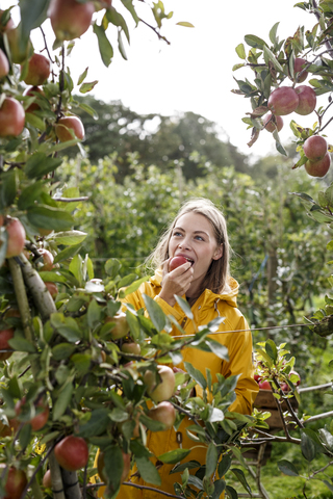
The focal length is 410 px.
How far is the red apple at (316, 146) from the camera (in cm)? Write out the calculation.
Opposite edges: (315, 135), (315, 161)
Real size ≈ 6.3 cm
Apparent size = 161 - 135 = 26 px
Distance = focal length · real size / apparent size = 410 · 6.3 / 26 = 99.3 cm
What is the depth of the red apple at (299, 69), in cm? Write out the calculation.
Opposite edges: (298, 57), (301, 82)
Real size ≈ 5.9 cm
Apparent size = √((301 - 298)² + (82 - 57)²) = 25 px
Distance = focal length · real size / apparent size = 410 · 5.9 / 25 = 96.8 cm
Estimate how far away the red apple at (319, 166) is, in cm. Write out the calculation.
Opposite edges: (304, 164), (330, 164)
Real size ≈ 6.3 cm
Apparent size = 330 - 304 = 26 px
Distance = focal length · real size / apparent size = 410 · 6.3 / 26 = 99.3 cm
